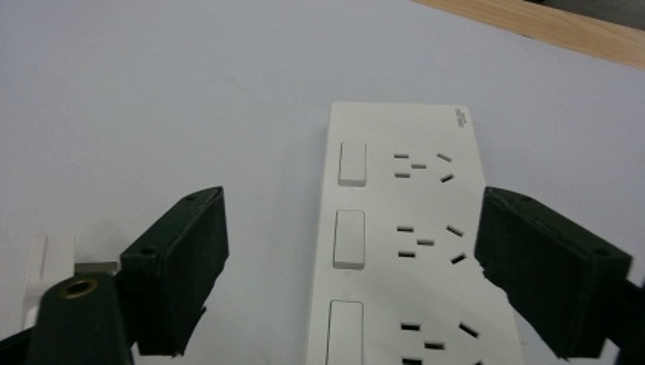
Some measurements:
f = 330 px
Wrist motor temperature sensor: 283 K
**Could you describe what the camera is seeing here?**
A white power strip with switches and sockets lies on a pale, plain surface, between two black gripper fingers. Part of another whitish object shows at the lower left, and a strip of light wood runs across the top right corner.

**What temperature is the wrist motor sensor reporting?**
It reads 283 K.

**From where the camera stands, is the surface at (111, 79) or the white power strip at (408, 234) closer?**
the white power strip at (408, 234)

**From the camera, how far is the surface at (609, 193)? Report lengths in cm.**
19.1 cm

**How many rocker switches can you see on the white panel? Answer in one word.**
Three

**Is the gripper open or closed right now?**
The gripper is open, with a wide gap between its two fingers.

